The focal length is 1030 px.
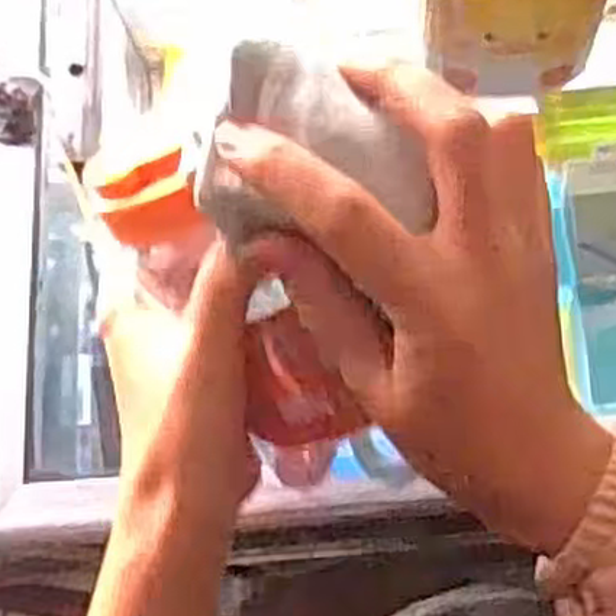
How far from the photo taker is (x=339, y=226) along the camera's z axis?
29.1 centimetres

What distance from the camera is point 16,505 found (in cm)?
54.7

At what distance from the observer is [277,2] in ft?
3.320

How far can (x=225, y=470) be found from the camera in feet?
1.233

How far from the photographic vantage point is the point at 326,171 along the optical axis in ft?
0.952

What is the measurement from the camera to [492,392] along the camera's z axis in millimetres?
314

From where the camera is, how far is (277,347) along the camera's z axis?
374 mm

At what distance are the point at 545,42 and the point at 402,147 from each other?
239 mm

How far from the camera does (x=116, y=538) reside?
0.372 metres

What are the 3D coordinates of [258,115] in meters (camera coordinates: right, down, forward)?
(-0.015, -0.058, 0.308)

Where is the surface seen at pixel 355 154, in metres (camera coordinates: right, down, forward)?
(0.015, -0.046, 0.307)

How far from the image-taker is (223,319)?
0.344 meters

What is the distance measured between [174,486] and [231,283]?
7.7 centimetres

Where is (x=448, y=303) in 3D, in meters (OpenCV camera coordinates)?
(0.041, -0.001, 0.301)
